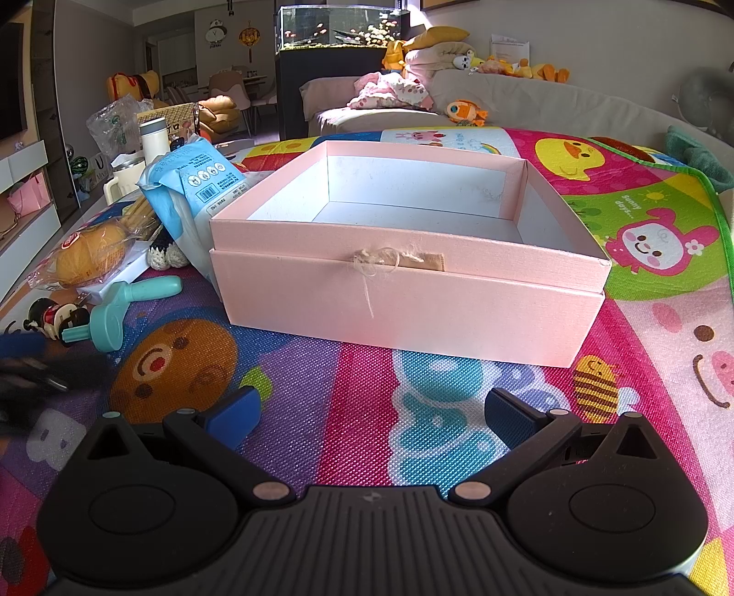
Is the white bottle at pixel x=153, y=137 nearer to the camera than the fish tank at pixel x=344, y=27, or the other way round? the white bottle
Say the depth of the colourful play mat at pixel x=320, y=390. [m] 0.157 metres
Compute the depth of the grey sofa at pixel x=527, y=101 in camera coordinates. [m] 1.043 metres
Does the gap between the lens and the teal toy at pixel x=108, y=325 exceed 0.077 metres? yes
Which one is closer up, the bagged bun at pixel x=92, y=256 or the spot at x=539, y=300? the spot at x=539, y=300
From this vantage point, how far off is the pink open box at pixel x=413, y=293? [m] 0.152 metres
